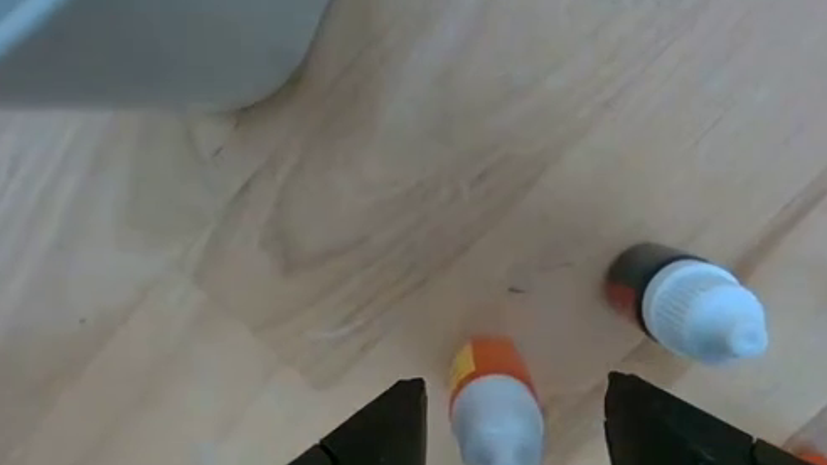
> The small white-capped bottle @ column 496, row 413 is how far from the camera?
approximately 3.7 inches
